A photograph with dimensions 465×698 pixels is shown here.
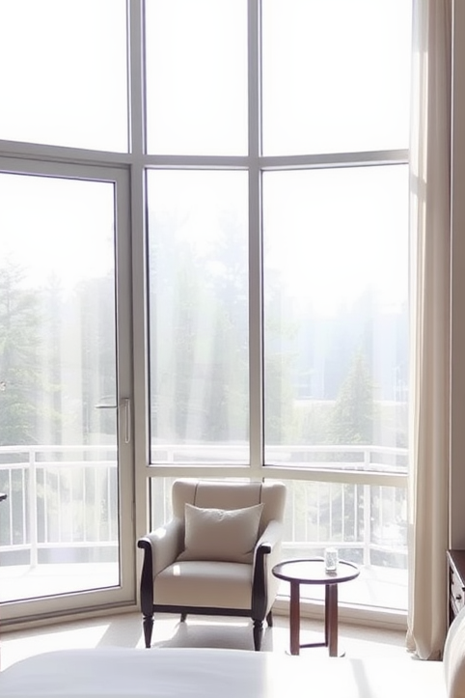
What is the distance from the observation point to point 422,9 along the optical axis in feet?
16.5

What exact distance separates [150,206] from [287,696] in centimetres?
373

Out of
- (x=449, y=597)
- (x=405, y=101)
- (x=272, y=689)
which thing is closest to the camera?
(x=272, y=689)

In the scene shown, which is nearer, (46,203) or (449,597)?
(449,597)

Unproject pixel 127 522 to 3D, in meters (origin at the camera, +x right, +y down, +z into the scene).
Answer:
(-0.60, 1.00, 5.64)

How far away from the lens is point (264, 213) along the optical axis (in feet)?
18.7

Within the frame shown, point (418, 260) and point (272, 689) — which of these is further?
point (418, 260)

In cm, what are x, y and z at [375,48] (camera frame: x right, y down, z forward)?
(79, -163, 543)

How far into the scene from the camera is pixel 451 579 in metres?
4.30

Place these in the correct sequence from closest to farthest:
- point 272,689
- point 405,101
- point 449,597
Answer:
point 272,689 → point 449,597 → point 405,101

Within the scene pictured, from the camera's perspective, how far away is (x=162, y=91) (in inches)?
227

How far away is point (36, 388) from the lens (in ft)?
18.0

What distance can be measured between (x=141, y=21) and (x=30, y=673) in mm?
4010

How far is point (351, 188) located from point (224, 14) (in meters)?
1.23

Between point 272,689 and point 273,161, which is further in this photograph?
point 273,161

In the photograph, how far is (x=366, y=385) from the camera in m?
5.43

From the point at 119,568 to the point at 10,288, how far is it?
1680 millimetres

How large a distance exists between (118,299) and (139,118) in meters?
1.02

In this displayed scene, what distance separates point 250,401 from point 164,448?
1.90ft

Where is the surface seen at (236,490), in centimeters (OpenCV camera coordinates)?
(2, 76, 519)

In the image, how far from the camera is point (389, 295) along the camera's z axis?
5382 mm

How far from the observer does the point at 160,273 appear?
575 centimetres

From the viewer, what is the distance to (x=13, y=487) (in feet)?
17.9
